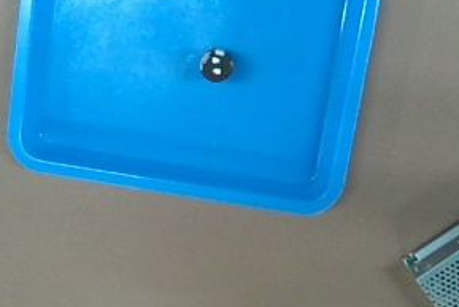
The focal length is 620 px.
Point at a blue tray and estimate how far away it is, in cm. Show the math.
Location: (124, 96)
Edges: (17, 28), (362, 82)
Span in the image = √((362 - 17)² + (82 - 28)²) = 349 px
True span ≈ 33.4 cm
Distance = focal length × true span / span in the image = 620 × 33.4 / 349 = 59.3 cm
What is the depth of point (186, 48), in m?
0.612
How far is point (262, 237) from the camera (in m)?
0.643
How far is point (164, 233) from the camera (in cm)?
64.5
